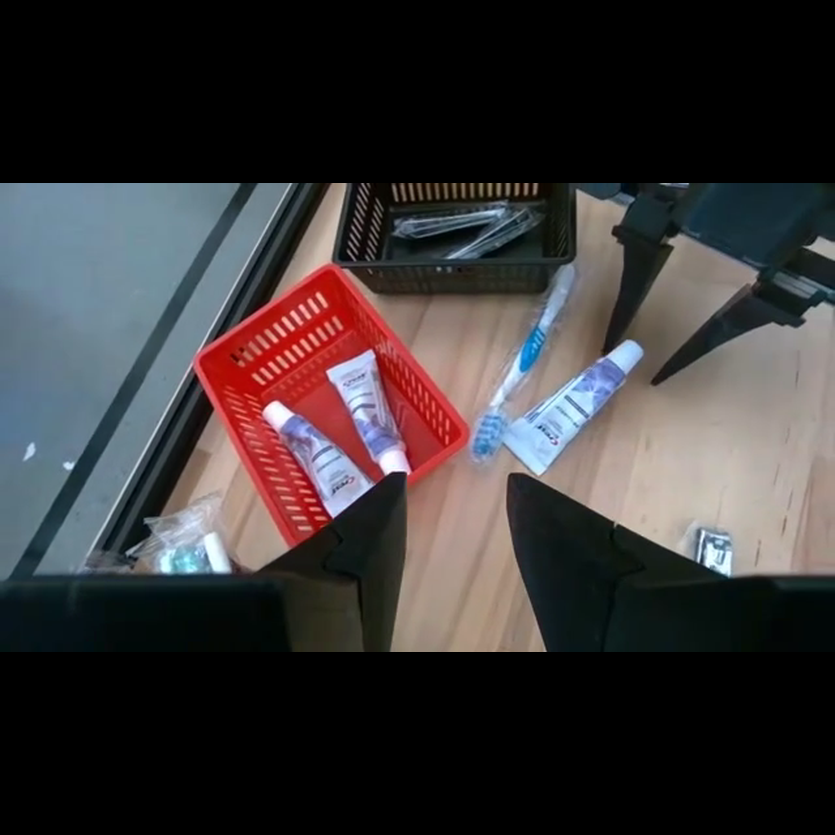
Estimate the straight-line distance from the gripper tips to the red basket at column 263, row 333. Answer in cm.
21.8 centimeters.
